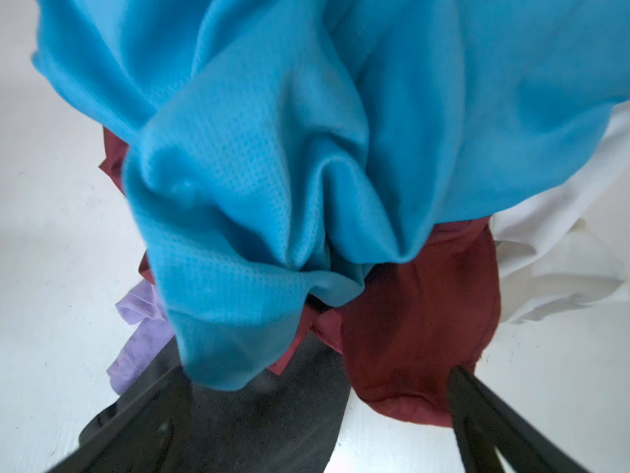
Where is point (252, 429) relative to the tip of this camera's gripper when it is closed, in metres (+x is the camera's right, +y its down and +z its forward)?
(-0.042, 0.074, 0.087)

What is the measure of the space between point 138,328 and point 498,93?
274mm

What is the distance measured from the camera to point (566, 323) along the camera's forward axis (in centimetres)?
20.7

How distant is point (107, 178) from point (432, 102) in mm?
310

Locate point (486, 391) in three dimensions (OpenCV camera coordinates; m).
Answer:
(0.050, 0.042, 0.078)

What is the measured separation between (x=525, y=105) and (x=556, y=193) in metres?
0.068

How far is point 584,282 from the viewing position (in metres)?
0.144

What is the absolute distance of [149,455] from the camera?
8.0 centimetres

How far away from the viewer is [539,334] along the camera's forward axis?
0.207 m

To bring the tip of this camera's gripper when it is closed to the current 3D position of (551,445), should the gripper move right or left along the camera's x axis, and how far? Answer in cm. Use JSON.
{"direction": "right", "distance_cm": 5.4}

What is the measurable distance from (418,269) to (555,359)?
0.171 metres

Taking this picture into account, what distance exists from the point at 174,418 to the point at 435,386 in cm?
10.6

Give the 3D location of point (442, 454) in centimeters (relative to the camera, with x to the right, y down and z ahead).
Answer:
(9.2, 14.7, 19.4)

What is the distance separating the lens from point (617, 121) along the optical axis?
0.121 meters

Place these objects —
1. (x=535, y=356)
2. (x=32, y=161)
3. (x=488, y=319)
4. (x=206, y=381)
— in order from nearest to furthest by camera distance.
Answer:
(x=206, y=381)
(x=488, y=319)
(x=535, y=356)
(x=32, y=161)

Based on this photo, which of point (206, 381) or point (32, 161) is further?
point (32, 161)

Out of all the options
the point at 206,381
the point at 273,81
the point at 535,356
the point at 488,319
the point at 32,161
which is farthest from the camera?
the point at 32,161

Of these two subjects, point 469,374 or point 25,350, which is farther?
point 25,350

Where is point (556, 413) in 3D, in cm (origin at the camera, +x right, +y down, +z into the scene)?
(17.6, 12.0, 19.4)

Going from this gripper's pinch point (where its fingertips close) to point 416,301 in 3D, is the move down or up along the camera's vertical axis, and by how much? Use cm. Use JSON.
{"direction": "up", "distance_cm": 2.0}

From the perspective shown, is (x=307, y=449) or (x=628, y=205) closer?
(x=307, y=449)

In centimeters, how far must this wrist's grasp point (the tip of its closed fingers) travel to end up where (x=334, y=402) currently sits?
12.5

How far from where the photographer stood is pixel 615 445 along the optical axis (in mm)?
188

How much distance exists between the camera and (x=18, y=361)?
232mm

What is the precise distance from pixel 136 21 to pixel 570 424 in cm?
31.9

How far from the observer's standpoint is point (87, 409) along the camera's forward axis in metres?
0.219

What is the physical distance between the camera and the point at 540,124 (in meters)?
0.099
